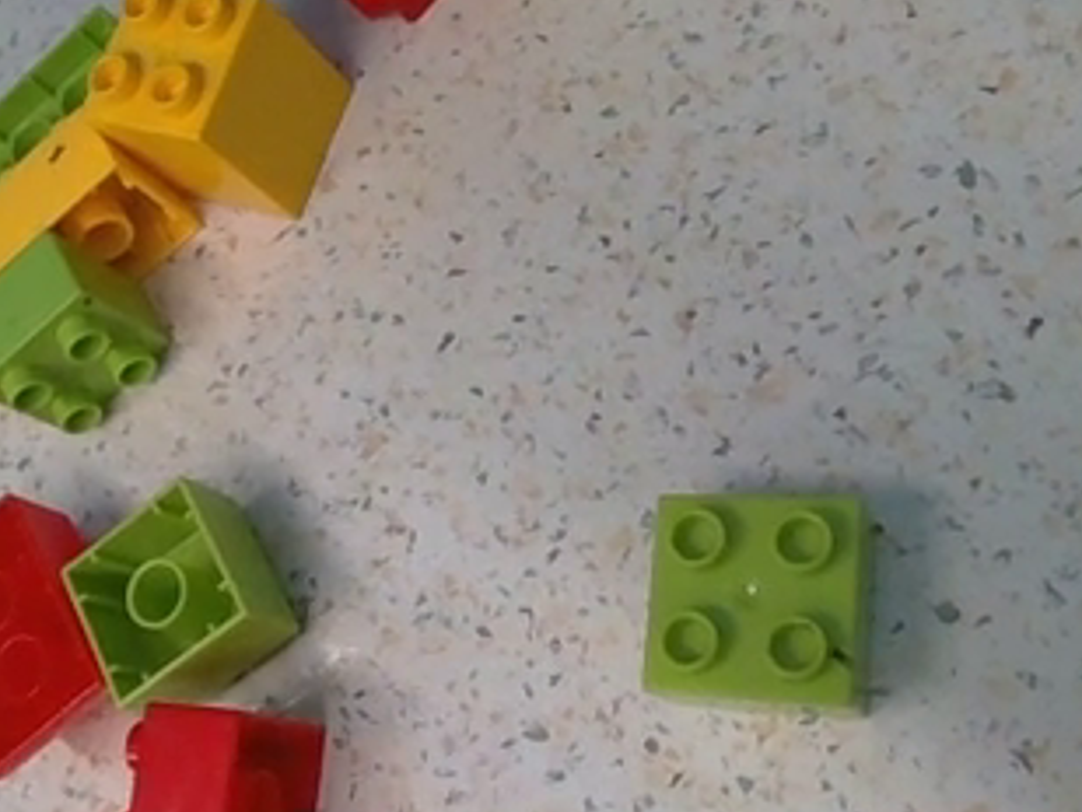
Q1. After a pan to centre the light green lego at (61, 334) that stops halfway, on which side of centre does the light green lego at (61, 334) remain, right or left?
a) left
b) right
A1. a) left

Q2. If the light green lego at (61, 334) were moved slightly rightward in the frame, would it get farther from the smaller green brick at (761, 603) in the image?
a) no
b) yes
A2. a) no

